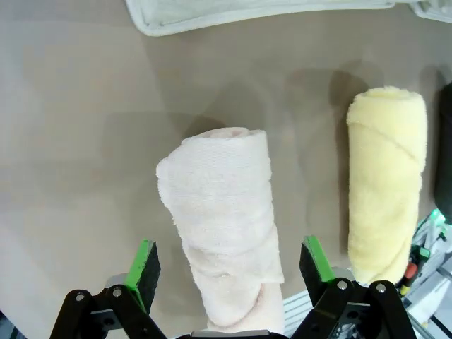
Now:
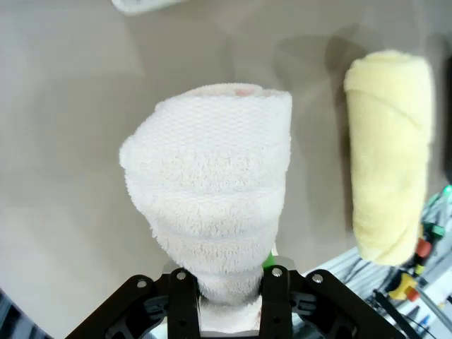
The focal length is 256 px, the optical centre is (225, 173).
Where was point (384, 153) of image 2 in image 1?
[381, 182]
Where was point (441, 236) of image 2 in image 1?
[426, 258]
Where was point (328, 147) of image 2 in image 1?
[328, 175]
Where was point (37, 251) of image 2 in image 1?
[36, 264]
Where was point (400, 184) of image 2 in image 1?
[395, 210]
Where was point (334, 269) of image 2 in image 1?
hidden
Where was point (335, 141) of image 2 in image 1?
[334, 169]
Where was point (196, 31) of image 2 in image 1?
[214, 59]
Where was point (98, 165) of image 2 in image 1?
[108, 183]
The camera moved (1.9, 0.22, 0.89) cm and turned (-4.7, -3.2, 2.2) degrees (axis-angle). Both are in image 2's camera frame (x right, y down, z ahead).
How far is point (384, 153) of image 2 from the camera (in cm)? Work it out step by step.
Same point in image 1: (381, 182)
Lens distortion: too large to triangulate
Depth ≈ 17.9 cm
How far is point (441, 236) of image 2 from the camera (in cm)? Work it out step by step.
Same point in image 1: (426, 258)
Lens distortion: too large to triangulate
Depth ≈ 49.7 cm
